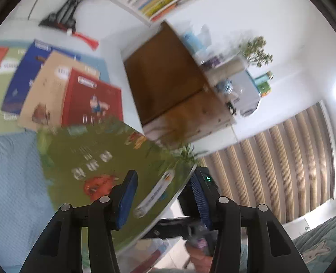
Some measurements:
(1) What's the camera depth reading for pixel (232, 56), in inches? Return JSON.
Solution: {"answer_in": 28.9}
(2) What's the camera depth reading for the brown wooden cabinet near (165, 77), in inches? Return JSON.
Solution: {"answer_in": 17.6}
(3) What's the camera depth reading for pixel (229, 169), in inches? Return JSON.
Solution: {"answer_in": 59.6}
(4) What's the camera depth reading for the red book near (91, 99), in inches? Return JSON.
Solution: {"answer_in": 10.6}
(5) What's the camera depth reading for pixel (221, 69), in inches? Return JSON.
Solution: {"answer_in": 20.6}
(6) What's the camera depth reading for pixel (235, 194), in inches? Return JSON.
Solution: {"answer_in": 57.0}
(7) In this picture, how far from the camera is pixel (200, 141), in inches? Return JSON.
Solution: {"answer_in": 65.7}
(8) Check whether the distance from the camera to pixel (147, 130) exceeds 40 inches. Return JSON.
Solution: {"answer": false}
